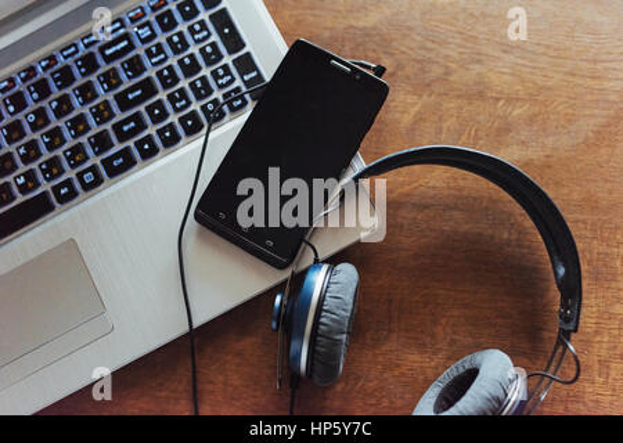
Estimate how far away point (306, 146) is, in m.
0.54
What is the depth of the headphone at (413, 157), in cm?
50.9
